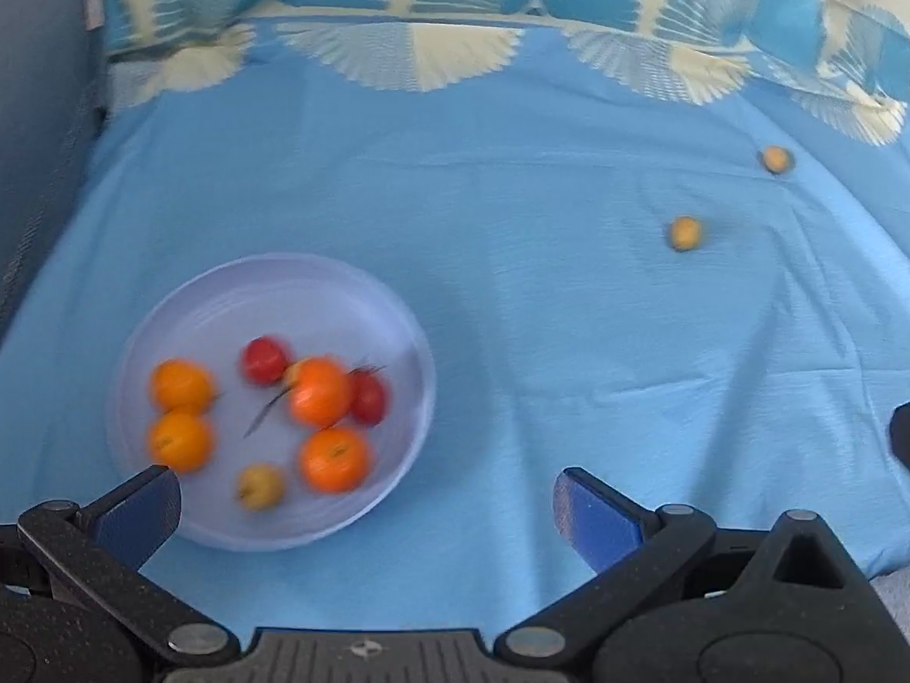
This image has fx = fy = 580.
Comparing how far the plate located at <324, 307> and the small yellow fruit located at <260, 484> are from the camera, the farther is the plate.
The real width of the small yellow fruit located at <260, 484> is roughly 2.6 centimeters.
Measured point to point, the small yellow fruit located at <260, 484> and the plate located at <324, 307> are 12.6 centimeters apart.
